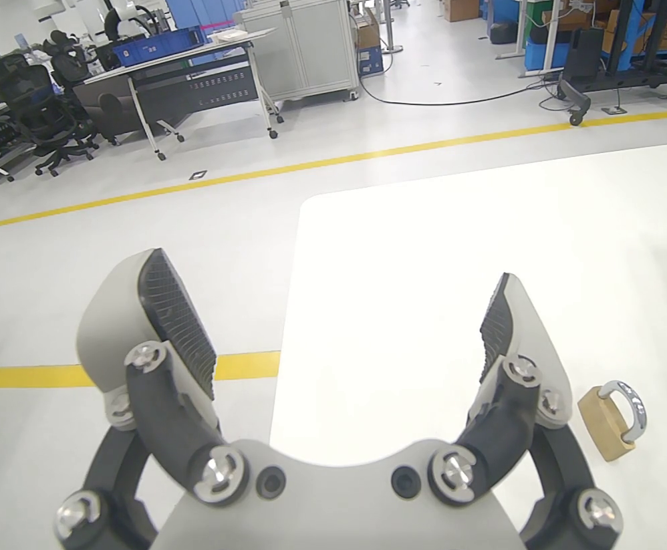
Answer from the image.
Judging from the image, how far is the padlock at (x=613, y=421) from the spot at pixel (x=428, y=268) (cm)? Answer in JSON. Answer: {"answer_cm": 22}
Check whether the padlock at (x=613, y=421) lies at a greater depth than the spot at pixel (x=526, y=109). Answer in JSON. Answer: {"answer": false}
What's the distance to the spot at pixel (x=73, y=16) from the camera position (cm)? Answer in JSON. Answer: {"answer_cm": 296}
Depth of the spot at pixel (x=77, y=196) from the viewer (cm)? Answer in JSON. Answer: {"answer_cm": 258}
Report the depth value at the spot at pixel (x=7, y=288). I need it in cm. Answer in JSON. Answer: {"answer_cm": 187}
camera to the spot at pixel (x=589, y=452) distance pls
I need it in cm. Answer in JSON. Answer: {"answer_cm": 23}
